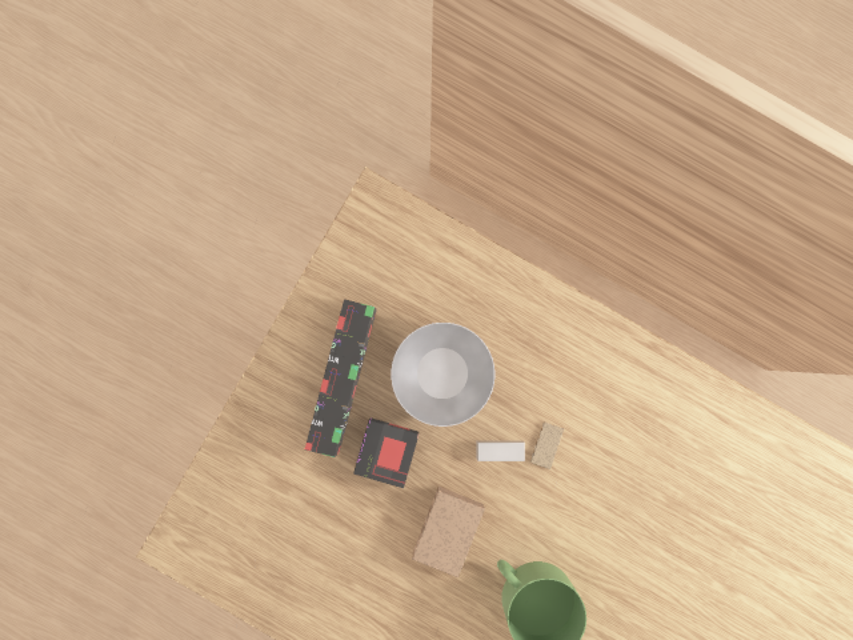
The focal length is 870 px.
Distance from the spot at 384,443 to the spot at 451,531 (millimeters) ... 128
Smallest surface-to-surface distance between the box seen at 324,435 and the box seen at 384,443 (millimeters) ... 24
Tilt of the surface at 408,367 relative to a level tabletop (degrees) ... 49
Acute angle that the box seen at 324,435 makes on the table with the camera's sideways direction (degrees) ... 75
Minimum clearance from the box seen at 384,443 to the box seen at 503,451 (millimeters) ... 70
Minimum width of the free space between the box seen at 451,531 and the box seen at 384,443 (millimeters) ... 39
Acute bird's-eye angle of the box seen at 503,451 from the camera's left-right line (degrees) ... 0
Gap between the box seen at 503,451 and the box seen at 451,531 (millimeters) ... 47
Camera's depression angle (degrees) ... 88
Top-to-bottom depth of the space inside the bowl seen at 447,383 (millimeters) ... 38
